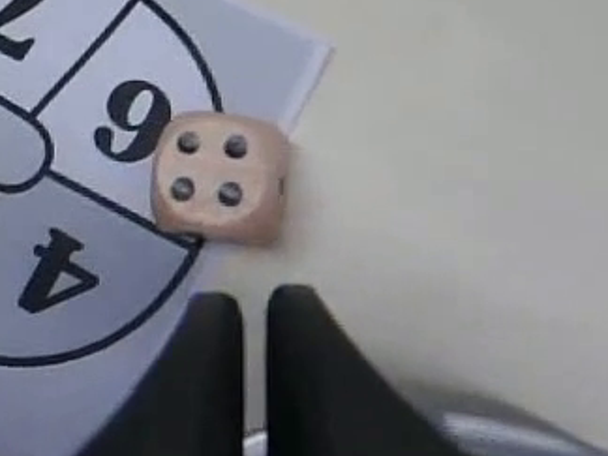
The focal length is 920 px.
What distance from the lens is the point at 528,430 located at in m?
0.189

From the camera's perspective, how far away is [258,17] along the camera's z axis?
245 mm

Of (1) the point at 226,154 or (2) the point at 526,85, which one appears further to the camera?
(2) the point at 526,85

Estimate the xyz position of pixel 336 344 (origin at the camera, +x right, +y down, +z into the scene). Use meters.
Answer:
(0.003, 0.012, 0.101)

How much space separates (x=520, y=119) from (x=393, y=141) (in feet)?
0.104

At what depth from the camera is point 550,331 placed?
233mm

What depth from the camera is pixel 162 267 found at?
242 millimetres

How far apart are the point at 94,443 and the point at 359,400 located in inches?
0.97

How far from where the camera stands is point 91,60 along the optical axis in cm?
24.9

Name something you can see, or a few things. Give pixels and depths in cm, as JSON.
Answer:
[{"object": "die", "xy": [220, 181], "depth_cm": 21.3}]

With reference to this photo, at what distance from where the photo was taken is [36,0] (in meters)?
0.252

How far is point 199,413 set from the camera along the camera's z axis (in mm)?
86

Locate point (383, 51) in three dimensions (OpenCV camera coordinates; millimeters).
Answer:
(21, -46, 242)

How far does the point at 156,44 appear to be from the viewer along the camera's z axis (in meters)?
0.247

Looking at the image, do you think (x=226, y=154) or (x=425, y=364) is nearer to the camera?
(x=226, y=154)

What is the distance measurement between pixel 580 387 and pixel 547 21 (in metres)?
0.090

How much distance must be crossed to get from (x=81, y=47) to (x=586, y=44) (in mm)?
133
